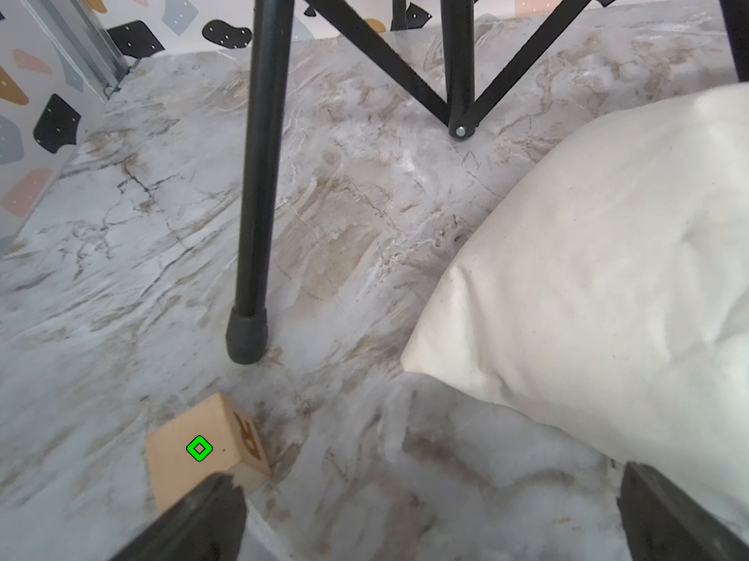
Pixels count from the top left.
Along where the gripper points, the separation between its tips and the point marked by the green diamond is 0.040 metres.
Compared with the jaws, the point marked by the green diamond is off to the left.
